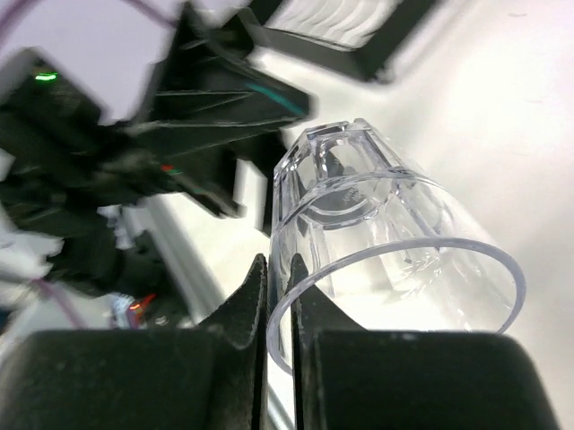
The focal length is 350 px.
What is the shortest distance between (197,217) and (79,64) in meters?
0.36

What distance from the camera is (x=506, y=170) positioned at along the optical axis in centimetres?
28.7

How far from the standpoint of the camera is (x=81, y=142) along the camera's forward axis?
0.23 metres

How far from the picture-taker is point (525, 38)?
0.32 metres

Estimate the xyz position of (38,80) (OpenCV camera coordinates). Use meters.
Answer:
(-0.144, -0.079, 0.202)

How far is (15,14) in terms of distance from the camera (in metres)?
0.53

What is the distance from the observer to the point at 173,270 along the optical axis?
493mm

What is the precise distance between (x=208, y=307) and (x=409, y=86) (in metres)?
0.34

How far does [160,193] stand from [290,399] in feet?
0.72

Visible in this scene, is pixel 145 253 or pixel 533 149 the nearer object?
pixel 533 149

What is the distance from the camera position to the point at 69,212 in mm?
267

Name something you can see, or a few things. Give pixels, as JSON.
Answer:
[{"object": "cup", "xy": [377, 233]}]

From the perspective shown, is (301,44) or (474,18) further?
(301,44)

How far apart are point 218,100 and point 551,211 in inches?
9.91

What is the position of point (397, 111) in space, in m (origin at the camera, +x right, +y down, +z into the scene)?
(0.120, -0.112, 0.374)

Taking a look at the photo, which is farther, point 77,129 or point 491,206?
point 491,206

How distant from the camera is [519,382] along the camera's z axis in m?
0.03

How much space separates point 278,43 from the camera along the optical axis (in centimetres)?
49.5
